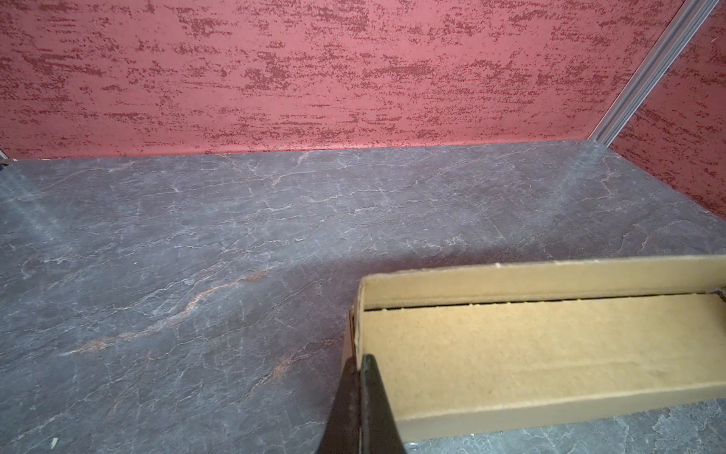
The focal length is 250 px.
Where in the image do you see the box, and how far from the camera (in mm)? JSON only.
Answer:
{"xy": [530, 345], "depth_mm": 142}

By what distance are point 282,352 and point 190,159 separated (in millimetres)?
352

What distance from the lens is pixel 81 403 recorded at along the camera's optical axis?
198 mm

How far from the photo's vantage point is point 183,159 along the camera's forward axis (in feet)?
1.382

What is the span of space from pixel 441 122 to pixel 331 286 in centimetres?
40.6

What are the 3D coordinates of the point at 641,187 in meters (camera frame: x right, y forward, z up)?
(0.526, 0.477, 0.067)

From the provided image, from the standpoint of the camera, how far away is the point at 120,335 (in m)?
0.233

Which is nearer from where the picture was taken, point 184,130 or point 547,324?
point 547,324

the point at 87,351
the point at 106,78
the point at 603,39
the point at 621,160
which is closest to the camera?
the point at 87,351

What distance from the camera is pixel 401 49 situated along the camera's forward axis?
0.417m

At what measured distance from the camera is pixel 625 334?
15.0 centimetres

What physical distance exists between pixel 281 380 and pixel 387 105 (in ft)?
1.436

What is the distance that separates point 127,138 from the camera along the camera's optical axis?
1.404ft

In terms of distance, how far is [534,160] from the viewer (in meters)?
0.513

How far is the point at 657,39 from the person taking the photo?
50.8cm

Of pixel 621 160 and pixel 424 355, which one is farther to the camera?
pixel 621 160

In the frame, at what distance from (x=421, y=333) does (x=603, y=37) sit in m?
0.665

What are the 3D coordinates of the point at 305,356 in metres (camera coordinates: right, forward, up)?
(-0.050, 0.234, -0.112)
